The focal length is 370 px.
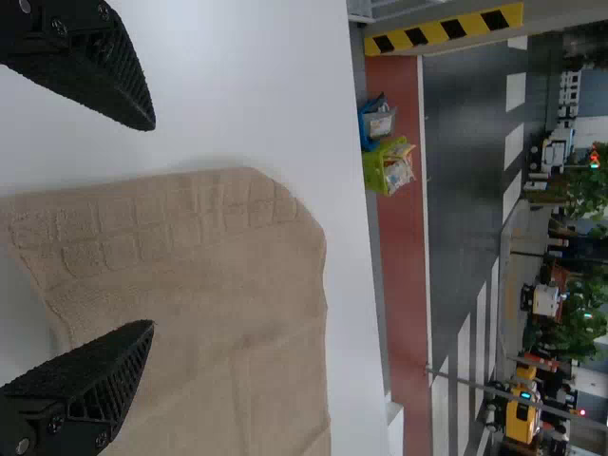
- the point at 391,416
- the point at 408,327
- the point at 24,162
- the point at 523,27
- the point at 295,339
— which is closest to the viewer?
the point at 24,162

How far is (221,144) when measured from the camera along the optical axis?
0.365 meters

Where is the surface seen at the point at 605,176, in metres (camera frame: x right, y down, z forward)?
(6.293, -1.005, 7.687)

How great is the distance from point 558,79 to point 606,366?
7.653 m

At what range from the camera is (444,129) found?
3.433m

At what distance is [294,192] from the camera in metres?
0.460

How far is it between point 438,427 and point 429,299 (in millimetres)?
1737

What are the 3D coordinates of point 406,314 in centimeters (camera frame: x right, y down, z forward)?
(83.4, 73.5, 302.4)

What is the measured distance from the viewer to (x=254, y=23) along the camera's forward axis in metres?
0.383

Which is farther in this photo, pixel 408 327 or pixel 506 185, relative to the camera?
pixel 506 185

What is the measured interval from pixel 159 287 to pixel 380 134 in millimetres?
2002

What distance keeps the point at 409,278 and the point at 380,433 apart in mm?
2413

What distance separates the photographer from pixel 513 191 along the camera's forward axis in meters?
6.865

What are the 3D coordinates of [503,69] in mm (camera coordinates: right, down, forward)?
(2873, -2228, 5319)

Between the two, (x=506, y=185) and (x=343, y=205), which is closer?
(x=343, y=205)

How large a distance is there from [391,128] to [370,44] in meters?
0.492

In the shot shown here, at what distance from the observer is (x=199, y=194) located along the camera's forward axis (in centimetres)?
34.5

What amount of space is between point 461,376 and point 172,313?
5259 mm

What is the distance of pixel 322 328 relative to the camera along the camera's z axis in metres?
0.526

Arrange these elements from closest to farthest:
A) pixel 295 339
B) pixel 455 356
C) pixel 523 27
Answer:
pixel 295 339 → pixel 523 27 → pixel 455 356

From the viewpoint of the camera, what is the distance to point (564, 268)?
8.343 metres

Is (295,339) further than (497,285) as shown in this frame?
No

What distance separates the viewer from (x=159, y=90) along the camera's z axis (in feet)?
1.010
